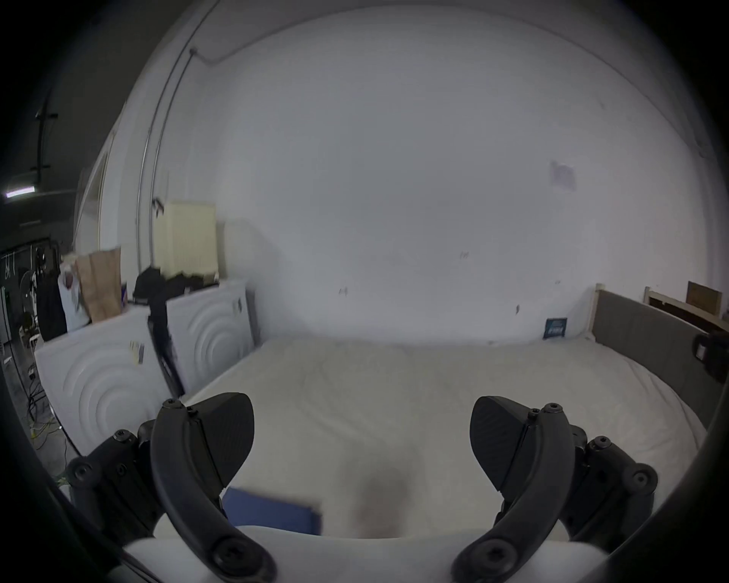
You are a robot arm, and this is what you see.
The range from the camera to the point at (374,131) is 95.8 cm.
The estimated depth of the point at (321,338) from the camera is 115.1 cm.
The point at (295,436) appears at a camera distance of 48.9 cm.
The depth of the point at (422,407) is 60.7 cm.
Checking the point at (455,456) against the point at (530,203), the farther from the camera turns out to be the point at (530,203).
